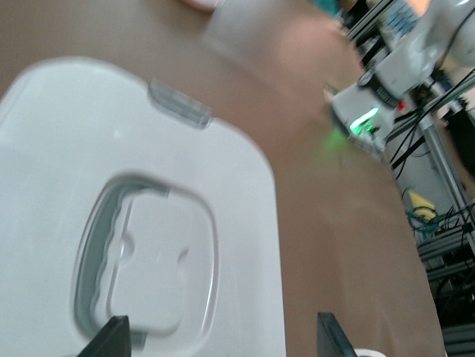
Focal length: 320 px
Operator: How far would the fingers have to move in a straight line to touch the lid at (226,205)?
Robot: About 15.2 centimetres
